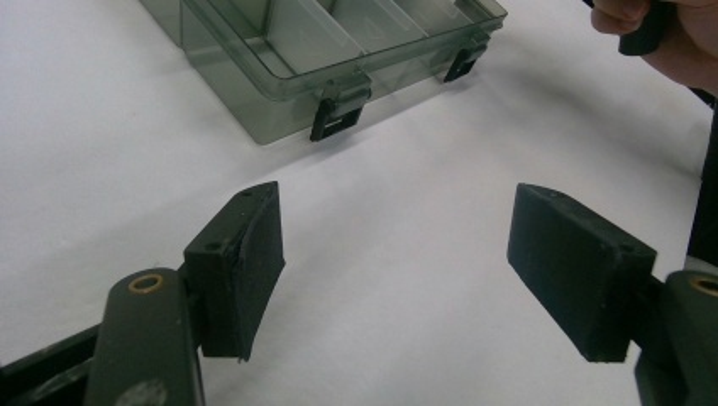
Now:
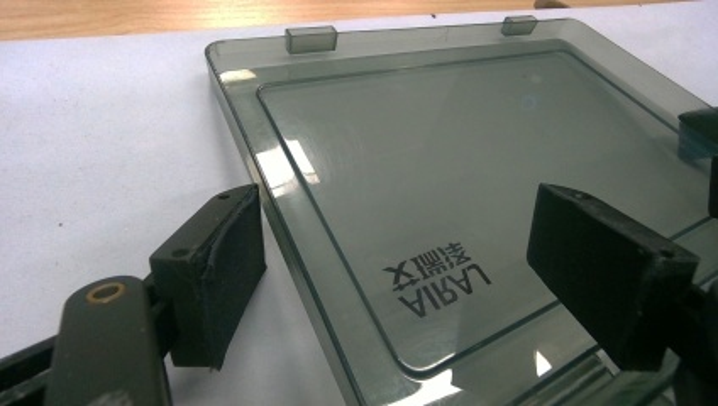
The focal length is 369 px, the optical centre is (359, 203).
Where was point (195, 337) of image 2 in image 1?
on the gripper
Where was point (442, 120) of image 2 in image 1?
out of view
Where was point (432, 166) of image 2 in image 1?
out of view
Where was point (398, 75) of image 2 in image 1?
out of view
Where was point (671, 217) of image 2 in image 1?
out of view
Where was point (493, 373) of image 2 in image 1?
out of view
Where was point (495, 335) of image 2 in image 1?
out of view
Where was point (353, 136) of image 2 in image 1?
out of view
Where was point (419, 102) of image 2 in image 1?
out of view
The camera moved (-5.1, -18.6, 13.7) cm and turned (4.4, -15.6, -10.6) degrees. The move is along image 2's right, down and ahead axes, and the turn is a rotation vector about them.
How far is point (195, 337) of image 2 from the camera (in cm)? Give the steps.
Match in image 1: it moves with the camera, so can't triangulate
Estimated depth ~ 6.1 cm
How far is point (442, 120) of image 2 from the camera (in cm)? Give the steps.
Match in image 1: out of view, so can't triangulate
Estimated depth ~ 15.0 cm
